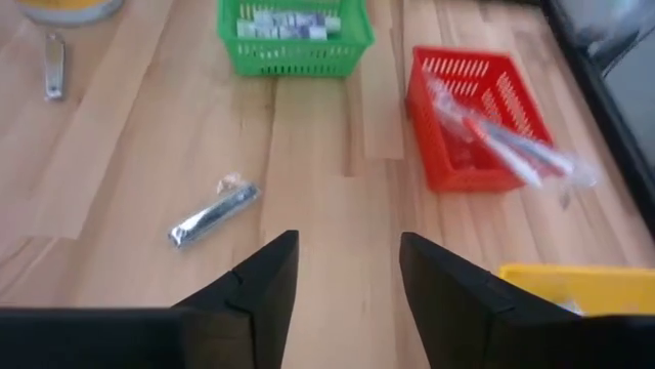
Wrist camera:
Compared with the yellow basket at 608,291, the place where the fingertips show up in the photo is higher.
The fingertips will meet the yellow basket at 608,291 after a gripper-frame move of 8.4 inches right, 4.5 inches down and 4.7 inches forward.
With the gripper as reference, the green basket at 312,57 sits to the left.
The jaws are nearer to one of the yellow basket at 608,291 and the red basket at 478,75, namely the yellow basket.
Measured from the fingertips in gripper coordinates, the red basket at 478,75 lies 6.2 inches right, 1.7 inches up and 11.4 inches forward.
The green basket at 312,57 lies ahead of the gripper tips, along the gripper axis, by 10.6 inches.
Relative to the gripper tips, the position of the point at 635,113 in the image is higher.
